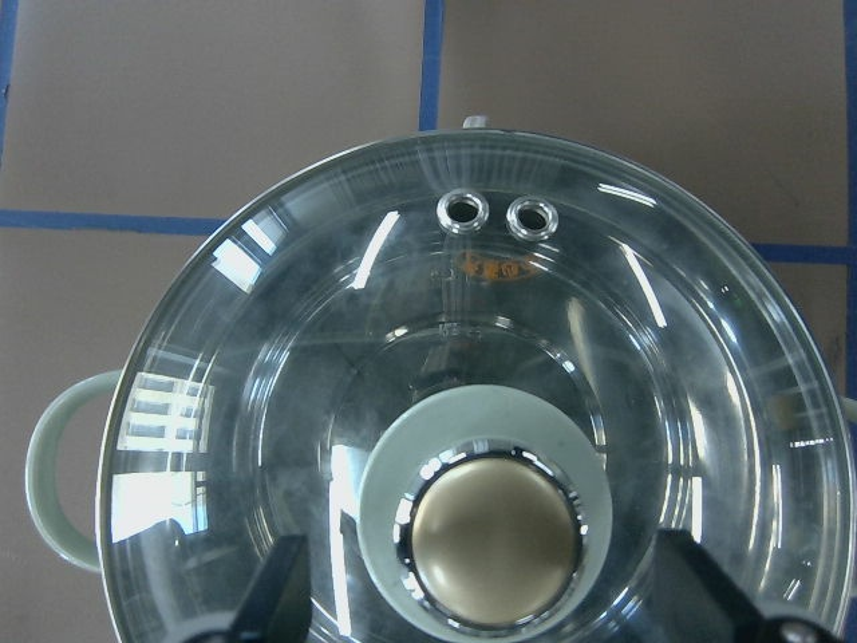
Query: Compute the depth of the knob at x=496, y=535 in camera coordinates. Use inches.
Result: 5.5in
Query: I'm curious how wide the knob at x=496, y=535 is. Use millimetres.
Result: 39mm
